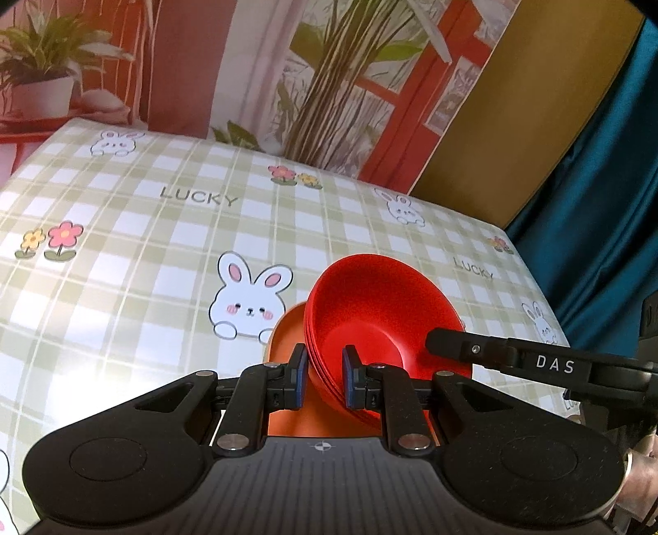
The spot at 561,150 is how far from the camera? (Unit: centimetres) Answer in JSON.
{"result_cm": 46.4}
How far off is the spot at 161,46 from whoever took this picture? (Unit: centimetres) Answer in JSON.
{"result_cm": 29.9}
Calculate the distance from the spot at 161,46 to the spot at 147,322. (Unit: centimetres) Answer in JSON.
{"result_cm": 37.9}
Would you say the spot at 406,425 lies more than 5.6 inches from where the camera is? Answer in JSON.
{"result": false}
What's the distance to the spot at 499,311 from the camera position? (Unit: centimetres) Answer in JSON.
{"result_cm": 38.9}
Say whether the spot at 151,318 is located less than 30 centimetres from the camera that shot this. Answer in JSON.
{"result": true}
